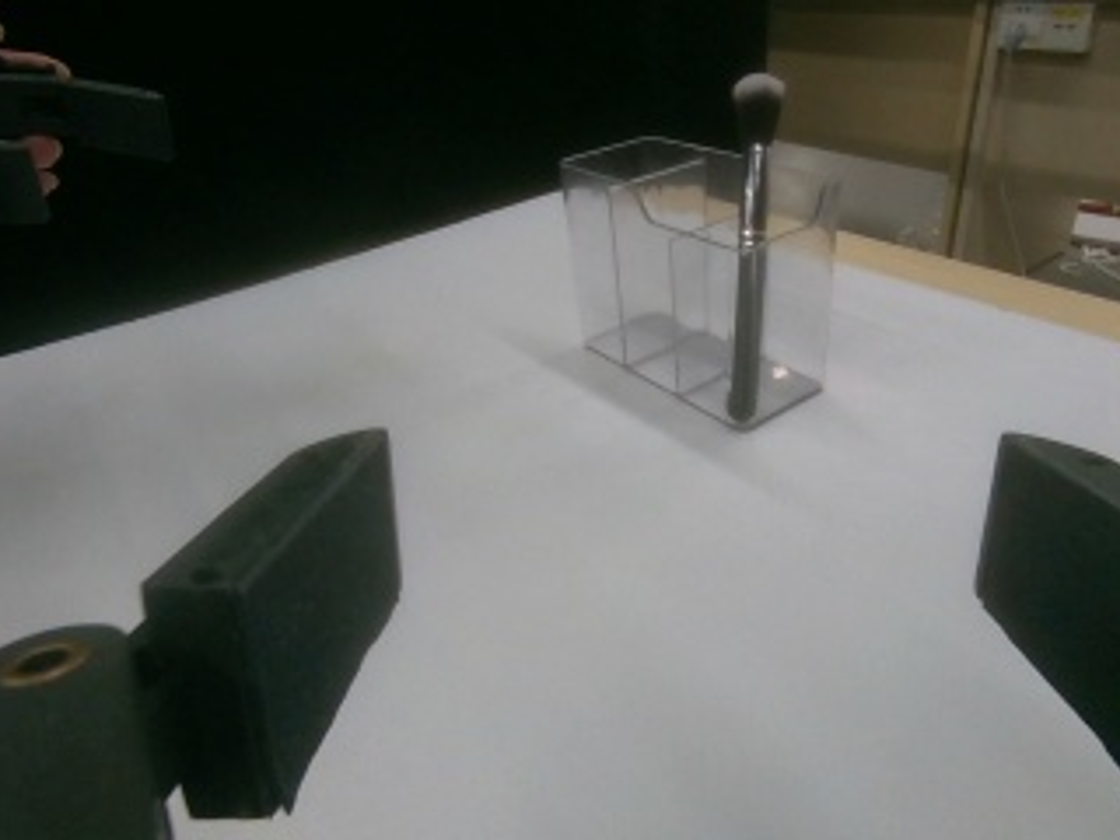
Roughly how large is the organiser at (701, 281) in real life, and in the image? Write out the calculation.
Actual span ≈ 12.1 cm
Edges: (686, 397), (702, 149)
Span in pixels = √((702 - 686)² + (397 - 149)²) = 249 px
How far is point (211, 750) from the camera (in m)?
0.068
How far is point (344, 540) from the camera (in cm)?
8.5
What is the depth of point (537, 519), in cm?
30.5
